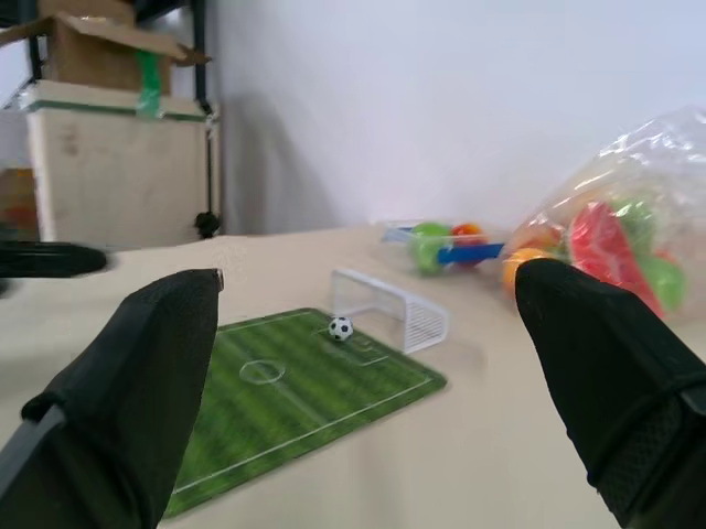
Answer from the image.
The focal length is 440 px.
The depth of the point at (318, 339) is 41.3 cm.
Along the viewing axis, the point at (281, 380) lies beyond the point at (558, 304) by 25.6 cm.
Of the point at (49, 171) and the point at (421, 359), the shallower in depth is the point at (421, 359).
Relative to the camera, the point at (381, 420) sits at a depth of 29.5 cm.
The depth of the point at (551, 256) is 53.4 cm.
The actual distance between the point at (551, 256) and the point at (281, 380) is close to 37.4 cm.
